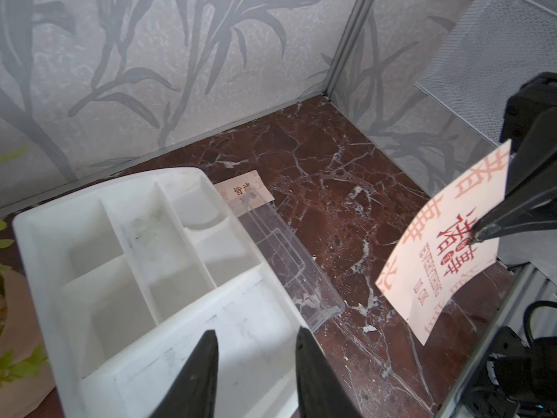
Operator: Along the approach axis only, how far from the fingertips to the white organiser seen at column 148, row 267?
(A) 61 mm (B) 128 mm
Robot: (B)
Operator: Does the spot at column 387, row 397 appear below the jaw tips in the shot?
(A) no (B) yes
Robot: (B)
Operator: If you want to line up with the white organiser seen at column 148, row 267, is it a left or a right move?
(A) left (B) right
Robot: (A)
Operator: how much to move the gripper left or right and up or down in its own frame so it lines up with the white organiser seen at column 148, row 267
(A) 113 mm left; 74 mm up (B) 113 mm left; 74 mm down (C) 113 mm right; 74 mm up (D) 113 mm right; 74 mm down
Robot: (B)
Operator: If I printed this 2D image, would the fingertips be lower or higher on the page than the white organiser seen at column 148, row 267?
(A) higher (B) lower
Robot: (B)
